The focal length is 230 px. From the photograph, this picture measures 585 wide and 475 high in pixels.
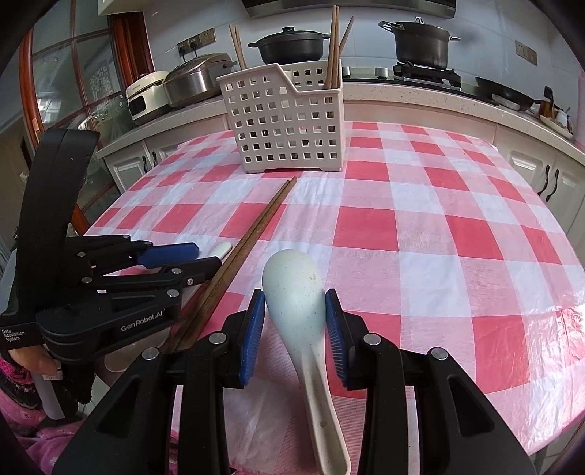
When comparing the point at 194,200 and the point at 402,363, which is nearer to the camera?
the point at 402,363

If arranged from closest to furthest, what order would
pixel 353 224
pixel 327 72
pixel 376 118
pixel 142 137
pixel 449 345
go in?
pixel 449 345 → pixel 353 224 → pixel 327 72 → pixel 376 118 → pixel 142 137

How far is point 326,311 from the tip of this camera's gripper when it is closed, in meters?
0.023

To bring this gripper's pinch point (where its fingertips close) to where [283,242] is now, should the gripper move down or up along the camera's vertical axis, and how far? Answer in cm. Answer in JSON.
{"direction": "up", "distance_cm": 3.6}

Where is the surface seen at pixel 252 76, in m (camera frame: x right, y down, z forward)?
(-0.049, -0.193, 0.210)

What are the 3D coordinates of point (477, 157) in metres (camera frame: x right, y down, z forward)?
(0.335, -0.154, 0.289)

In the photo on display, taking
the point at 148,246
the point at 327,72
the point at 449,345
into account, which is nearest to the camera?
the point at 449,345

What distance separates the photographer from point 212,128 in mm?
571

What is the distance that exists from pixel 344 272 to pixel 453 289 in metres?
0.089

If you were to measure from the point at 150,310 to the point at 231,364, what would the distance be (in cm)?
5.4

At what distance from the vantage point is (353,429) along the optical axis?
0.285 ft

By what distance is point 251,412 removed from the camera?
0.101m

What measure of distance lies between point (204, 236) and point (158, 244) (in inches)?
2.46

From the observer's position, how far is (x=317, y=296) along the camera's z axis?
11.8 cm

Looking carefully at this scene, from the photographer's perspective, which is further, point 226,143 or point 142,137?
point 142,137

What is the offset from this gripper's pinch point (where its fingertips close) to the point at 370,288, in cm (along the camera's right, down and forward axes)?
(5.3, -0.3, 2.3)

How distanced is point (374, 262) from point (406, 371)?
11.1 cm

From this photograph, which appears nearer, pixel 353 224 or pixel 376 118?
pixel 353 224

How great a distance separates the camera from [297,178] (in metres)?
0.281

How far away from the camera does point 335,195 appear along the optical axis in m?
0.242

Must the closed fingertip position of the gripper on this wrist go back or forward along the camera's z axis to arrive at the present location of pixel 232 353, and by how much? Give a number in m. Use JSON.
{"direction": "back", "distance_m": 0.056}

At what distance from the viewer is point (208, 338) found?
7.7 centimetres

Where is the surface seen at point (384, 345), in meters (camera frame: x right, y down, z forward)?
(0.034, 0.038, 0.073)

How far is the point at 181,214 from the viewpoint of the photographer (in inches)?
10.52

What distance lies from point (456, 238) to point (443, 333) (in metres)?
0.098

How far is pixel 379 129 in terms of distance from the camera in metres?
0.404

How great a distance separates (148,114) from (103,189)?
0.513 m
